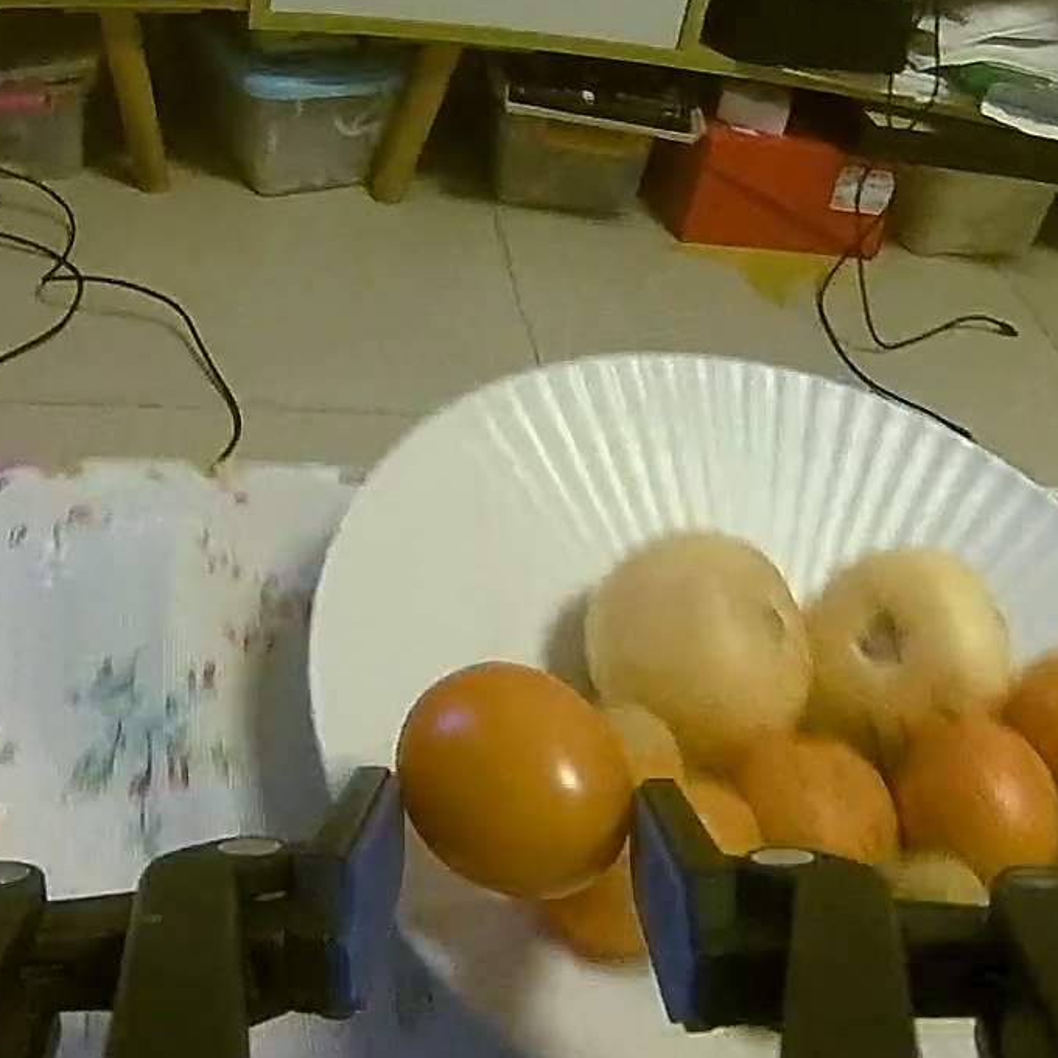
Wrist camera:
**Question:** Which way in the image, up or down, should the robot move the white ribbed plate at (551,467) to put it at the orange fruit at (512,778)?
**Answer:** down

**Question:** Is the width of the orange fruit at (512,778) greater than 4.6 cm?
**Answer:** no

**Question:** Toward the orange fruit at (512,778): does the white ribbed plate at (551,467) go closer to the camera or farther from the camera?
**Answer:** closer

